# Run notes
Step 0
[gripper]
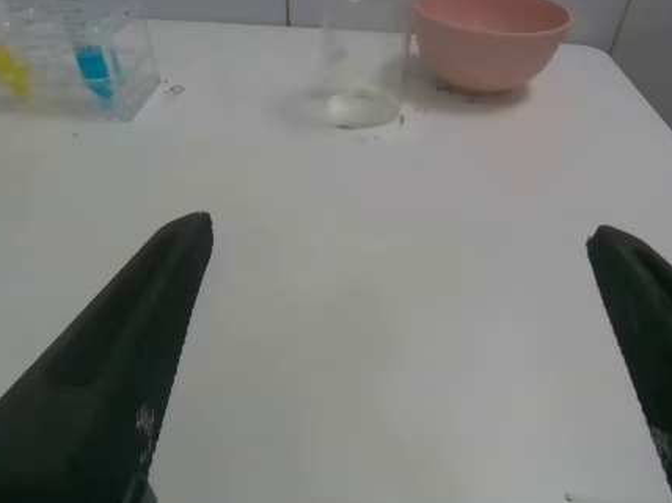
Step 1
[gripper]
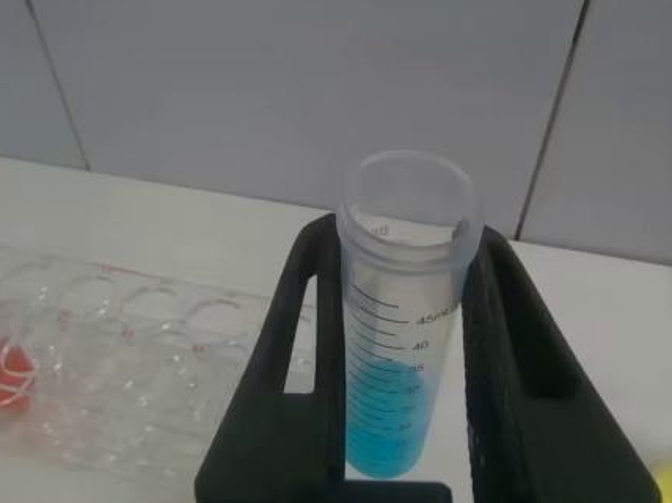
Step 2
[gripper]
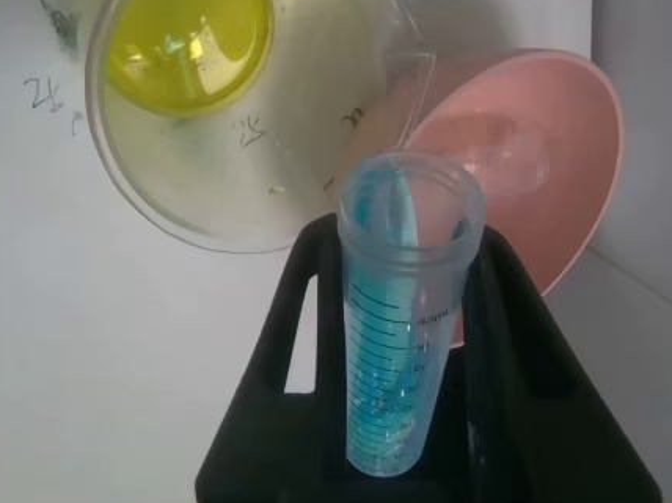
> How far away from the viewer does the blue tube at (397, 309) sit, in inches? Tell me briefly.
I'd say 4.5 in.
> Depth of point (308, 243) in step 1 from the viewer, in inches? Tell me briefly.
About 4.6 in.
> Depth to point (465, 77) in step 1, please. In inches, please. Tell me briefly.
Estimated at 13.6 in.
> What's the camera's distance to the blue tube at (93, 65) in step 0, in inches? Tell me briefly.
The camera is 16.6 in from the blue tube at (93, 65) in step 0.
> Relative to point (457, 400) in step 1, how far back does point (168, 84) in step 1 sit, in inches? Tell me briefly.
4.5 in behind.
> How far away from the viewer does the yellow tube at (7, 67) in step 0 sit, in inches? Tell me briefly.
The yellow tube at (7, 67) in step 0 sits about 17.2 in away.
